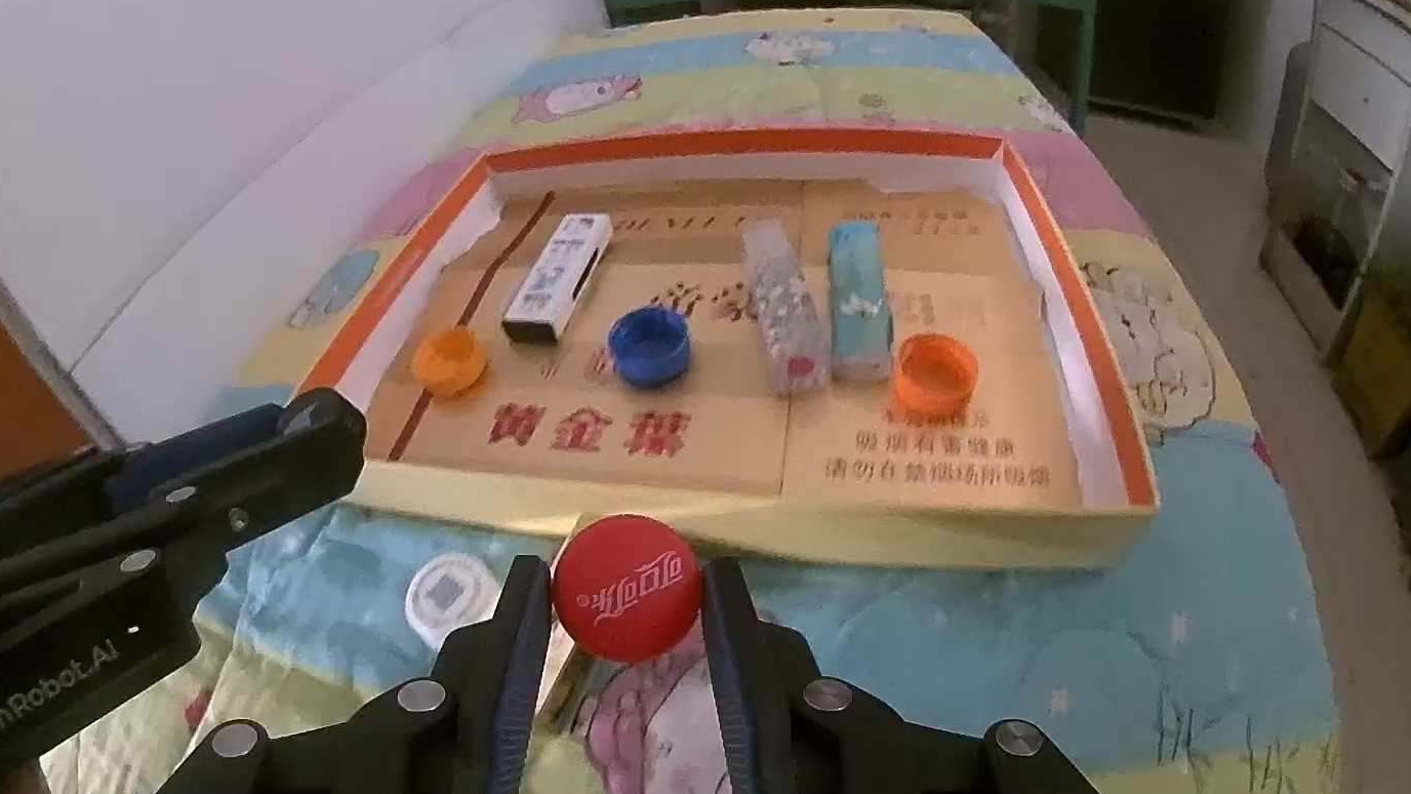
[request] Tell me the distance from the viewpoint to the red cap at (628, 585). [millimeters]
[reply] The red cap at (628, 585) appears at a camera distance of 114 millimeters.
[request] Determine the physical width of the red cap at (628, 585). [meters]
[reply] Measured across, the red cap at (628, 585) comes to 0.028 meters.
